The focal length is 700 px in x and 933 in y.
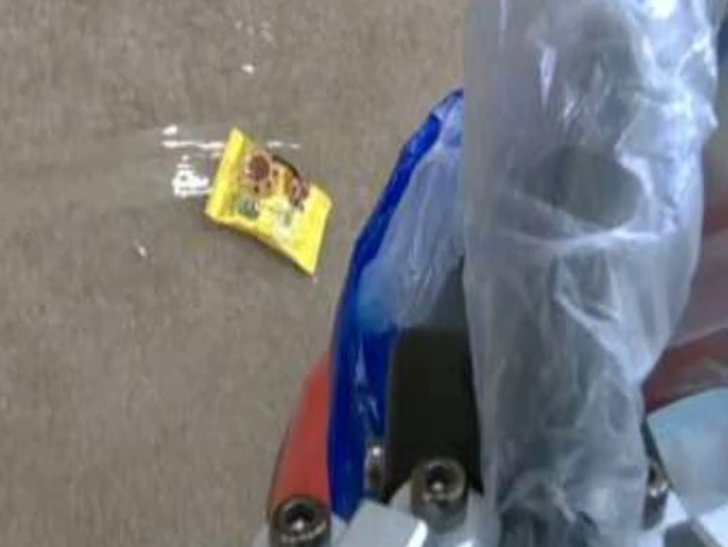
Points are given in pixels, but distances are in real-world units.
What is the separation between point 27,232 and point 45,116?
6.4 cm

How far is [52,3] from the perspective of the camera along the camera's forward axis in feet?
1.674

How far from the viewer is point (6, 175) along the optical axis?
46.2cm

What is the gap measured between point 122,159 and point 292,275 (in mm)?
127

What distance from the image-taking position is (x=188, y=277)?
1.573ft

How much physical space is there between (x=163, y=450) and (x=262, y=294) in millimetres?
103

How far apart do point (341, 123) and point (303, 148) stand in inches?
1.48

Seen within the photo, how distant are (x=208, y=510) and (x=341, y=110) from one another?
0.254 metres

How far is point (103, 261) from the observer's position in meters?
0.464

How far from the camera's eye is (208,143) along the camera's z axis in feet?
1.691

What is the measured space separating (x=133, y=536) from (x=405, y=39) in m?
0.370

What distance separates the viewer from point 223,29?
0.550m

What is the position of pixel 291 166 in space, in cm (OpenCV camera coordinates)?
(-5.2, -5.8, 52.2)

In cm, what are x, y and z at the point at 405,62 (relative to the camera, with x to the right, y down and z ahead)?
(3.7, -13.4, 60.1)

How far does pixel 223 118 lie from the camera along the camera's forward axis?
20.71 inches

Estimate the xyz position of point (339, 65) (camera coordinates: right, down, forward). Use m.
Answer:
(-0.018, -0.126, 0.577)

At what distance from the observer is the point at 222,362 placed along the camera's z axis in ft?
1.537

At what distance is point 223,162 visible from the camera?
1.675 ft
